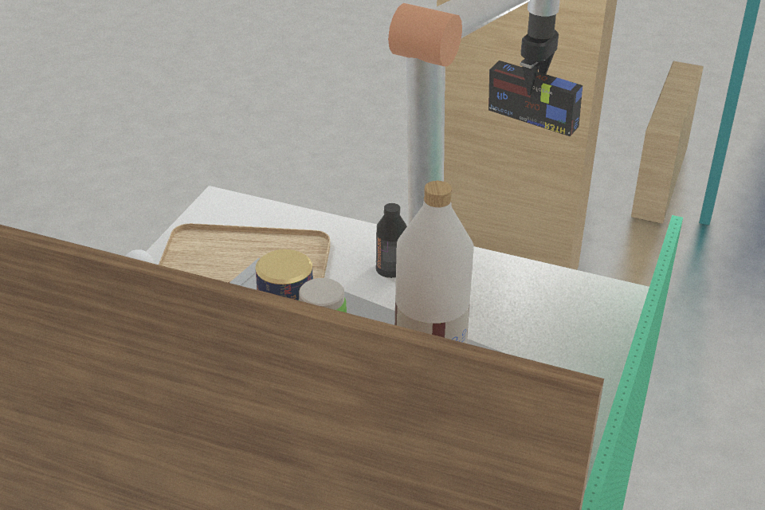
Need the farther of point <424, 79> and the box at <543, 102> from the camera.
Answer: the box at <543, 102>
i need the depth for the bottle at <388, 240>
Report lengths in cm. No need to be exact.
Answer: about 205 centimetres
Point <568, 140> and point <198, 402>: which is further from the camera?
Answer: point <568, 140>
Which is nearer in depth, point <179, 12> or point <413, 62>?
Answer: point <413, 62>
